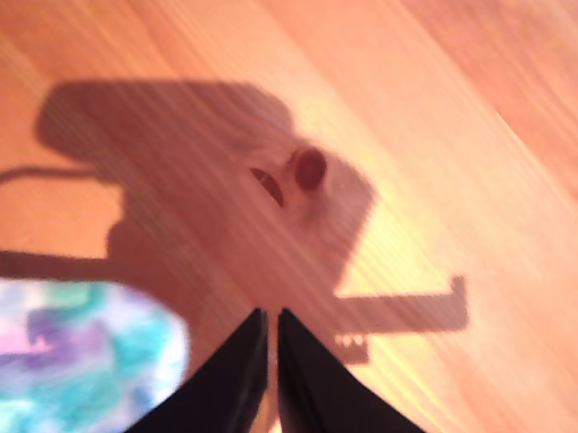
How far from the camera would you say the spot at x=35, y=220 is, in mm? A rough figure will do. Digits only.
205
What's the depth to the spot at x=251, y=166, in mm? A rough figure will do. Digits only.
220
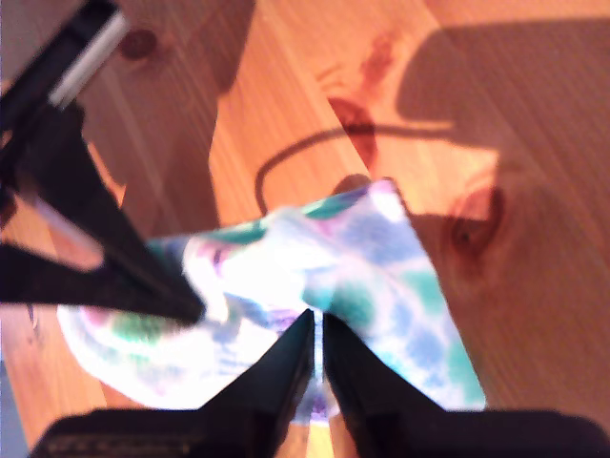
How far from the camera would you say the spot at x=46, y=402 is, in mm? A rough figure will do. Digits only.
265
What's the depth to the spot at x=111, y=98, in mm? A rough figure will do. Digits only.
238
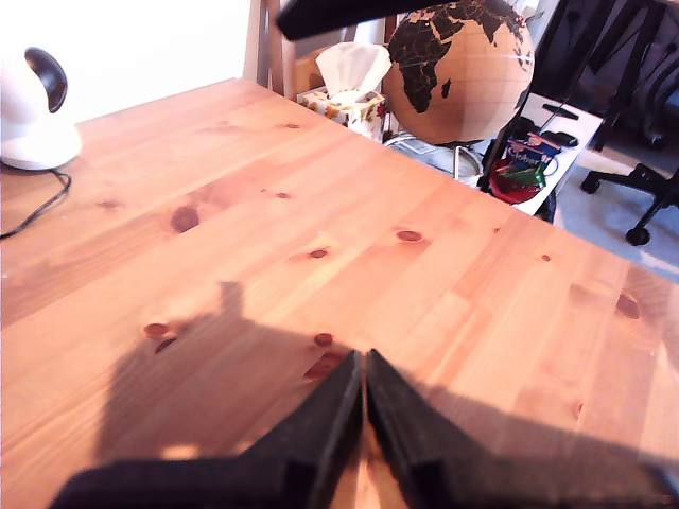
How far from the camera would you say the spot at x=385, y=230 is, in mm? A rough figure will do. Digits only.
528
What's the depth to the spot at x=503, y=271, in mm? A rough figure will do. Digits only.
510
